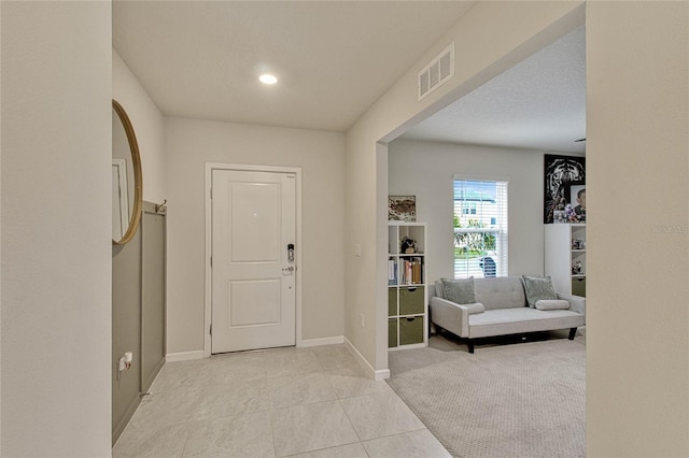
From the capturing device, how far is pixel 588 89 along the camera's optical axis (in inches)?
44.8

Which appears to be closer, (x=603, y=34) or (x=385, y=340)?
(x=603, y=34)

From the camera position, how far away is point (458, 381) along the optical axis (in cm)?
288

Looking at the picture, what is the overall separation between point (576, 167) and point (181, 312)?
19.5 feet

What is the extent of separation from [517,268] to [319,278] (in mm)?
3026

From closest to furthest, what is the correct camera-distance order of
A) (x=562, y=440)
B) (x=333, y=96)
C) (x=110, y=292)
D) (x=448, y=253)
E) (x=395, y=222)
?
1. (x=110, y=292)
2. (x=562, y=440)
3. (x=333, y=96)
4. (x=395, y=222)
5. (x=448, y=253)

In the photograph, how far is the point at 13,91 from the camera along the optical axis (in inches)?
22.3

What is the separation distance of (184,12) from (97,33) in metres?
1.09

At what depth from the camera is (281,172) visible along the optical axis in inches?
145

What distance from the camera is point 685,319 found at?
2.82ft

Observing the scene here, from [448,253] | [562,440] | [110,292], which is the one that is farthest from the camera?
[448,253]

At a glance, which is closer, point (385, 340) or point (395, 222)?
point (385, 340)

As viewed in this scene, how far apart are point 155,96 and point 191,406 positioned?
103 inches

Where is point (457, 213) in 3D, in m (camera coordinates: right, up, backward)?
(1.60, 0.22, -4.56)

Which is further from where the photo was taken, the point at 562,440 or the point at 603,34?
the point at 562,440

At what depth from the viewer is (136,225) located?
2.30 metres

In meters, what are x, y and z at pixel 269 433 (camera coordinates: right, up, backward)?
(-0.50, -1.36, -2.13)

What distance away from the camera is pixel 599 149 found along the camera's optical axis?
1094mm

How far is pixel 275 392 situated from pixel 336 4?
2774mm

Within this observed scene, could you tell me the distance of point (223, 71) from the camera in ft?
7.85

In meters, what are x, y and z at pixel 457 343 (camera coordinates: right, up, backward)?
(1.36, -1.39, -3.89)

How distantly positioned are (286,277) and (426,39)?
270cm

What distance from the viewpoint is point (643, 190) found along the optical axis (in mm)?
963
